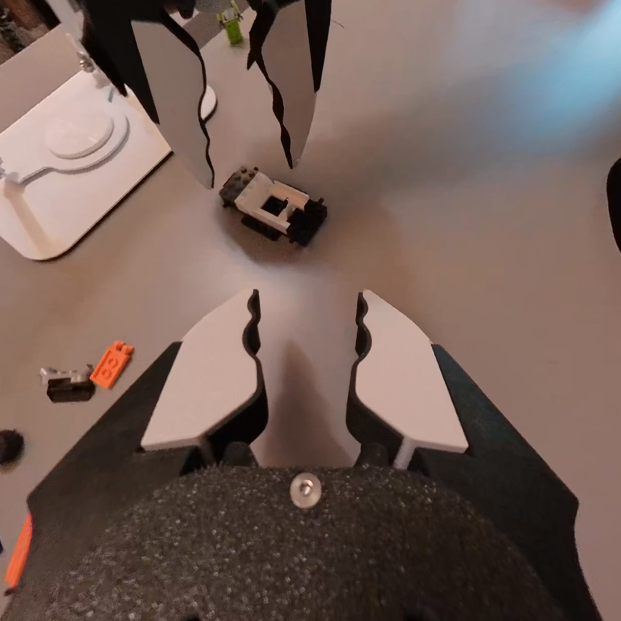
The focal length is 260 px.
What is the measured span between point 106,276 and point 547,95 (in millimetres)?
399

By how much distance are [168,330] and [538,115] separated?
1.135 feet

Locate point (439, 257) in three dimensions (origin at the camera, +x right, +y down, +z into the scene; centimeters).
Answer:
(9.4, -3.8, 18.9)

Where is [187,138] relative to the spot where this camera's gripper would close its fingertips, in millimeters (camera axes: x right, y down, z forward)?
(-71, -92, 10)

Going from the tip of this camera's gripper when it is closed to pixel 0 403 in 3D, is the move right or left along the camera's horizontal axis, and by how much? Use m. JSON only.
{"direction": "left", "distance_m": 0.212}

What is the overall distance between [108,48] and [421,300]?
207 mm

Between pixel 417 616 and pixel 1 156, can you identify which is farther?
pixel 1 156

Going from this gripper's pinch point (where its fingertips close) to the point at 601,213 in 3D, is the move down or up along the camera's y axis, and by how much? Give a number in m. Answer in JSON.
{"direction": "up", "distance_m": 0.061}

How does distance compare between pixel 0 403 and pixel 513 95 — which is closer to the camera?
pixel 0 403

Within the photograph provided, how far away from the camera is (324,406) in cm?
16.4

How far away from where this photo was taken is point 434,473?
0.06 meters

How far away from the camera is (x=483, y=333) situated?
17.0 cm

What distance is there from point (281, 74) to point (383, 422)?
0.591 ft

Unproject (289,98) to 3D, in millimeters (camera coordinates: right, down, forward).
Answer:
(-13, -126, 155)

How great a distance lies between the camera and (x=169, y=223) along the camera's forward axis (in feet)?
0.71

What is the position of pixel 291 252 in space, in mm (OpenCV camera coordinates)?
(-14, -45, 200)

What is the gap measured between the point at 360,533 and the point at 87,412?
206 millimetres

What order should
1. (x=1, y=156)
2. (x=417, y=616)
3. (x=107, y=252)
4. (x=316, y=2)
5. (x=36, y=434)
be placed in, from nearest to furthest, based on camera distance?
(x=417, y=616), (x=316, y=2), (x=36, y=434), (x=107, y=252), (x=1, y=156)

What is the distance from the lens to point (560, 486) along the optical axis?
0.14 metres

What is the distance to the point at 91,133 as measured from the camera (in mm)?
238

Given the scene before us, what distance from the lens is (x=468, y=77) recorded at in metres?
0.24

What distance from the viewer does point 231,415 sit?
0.07m

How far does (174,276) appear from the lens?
20.1 cm

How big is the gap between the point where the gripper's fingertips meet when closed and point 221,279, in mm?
87

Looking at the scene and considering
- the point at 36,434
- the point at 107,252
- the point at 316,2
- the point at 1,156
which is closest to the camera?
the point at 316,2

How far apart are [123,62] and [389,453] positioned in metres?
0.19

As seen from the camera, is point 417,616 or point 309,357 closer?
point 417,616
